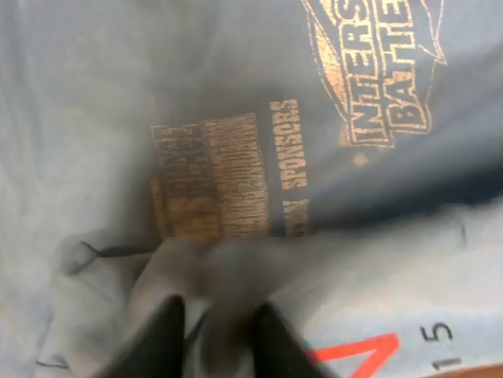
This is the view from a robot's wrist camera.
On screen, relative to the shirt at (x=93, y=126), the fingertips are lower.
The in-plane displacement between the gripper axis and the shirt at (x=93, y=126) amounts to 6.2cm left and 2.7cm up.
